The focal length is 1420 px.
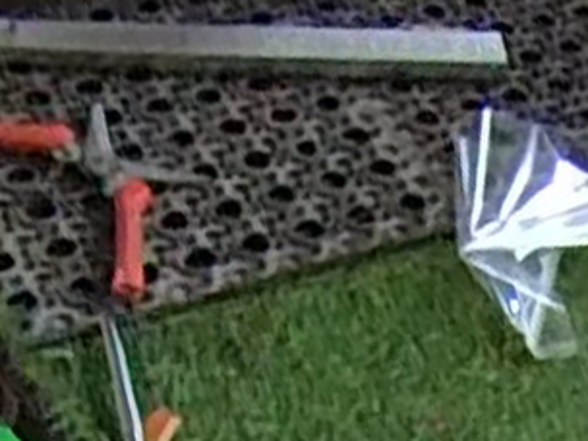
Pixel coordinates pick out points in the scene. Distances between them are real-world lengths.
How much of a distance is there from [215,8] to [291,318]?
11.72 inches

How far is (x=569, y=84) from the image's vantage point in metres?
1.03

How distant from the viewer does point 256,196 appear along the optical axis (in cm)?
88.8

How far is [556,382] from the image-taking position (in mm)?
818

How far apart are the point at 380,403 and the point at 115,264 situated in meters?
0.17

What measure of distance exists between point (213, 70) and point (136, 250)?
0.20 m

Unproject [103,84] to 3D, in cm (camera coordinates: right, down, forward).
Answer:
(-12.8, -9.1, 94.8)

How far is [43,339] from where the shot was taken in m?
0.76

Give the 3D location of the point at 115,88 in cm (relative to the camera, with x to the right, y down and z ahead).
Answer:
(-12.0, -8.9, 94.8)

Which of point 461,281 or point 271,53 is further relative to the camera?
point 271,53

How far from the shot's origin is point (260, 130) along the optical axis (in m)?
0.94

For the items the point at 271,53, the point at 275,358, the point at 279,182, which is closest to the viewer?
the point at 275,358

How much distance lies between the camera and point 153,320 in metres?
0.79

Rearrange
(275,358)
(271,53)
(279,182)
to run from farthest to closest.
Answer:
(271,53) → (279,182) → (275,358)

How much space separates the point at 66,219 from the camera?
2.731ft

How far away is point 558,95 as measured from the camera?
1012 mm

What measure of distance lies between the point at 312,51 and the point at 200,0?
0.09m

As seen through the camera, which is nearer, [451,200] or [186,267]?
[186,267]

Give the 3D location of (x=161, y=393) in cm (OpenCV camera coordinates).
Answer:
(-7.2, 9.5, 77.1)

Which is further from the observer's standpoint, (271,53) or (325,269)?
(271,53)

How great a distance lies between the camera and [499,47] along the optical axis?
1050mm

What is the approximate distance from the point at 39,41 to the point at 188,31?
0.11 meters

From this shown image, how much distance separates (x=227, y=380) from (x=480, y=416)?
0.468ft
